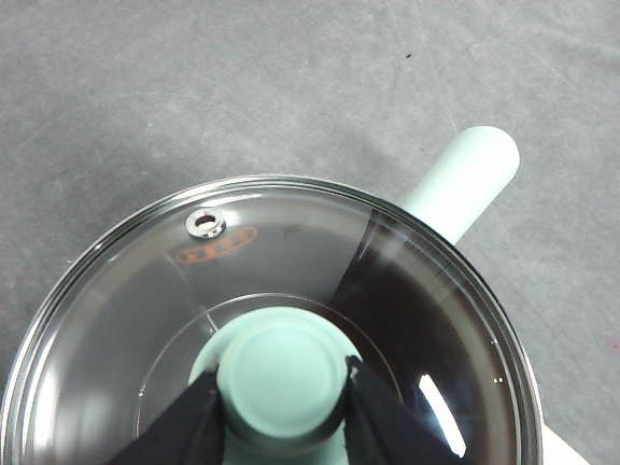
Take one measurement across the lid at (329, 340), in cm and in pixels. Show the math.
Real size ≈ 15.6 cm
Edges: (22, 344), (516, 338)
Size in the image = sqrt((516 - 22)^2 + (344 - 338)^2) = 494 px
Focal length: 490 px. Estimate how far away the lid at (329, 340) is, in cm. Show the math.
Depth = focal length * real size / size in the image = 490 * 15.6 / 494 = 15.5 cm
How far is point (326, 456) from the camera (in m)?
0.120
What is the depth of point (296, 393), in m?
0.109
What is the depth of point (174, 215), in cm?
17.0
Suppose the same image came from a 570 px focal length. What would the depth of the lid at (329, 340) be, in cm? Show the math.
Depth = focal length * real size / size in the image = 570 * 15.6 / 494 = 18.0 cm
